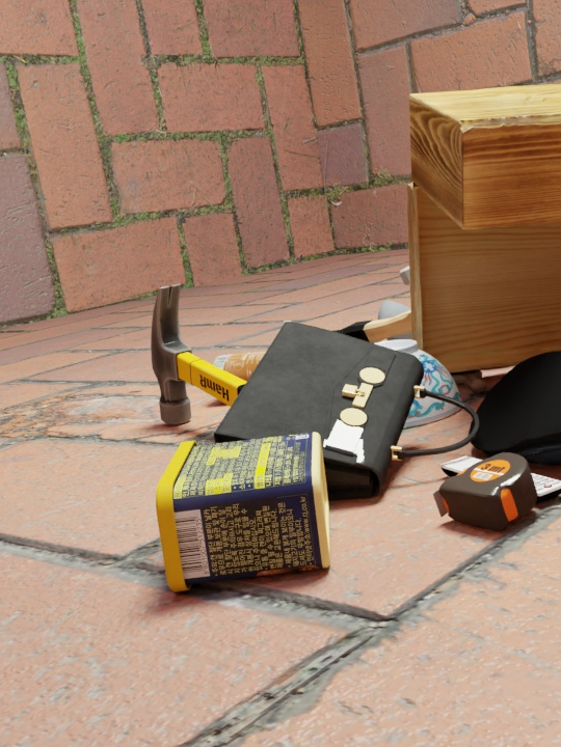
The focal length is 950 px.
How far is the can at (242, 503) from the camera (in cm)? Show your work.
Endpoints: (156, 511), (329, 511)
Actual span ~ 12.1 cm
Span in pixels = 329 - 156 = 173 px
Distance from the camera = focal length * actual span / span in pixels = 950 * 12.1 / 173 = 66.4 cm
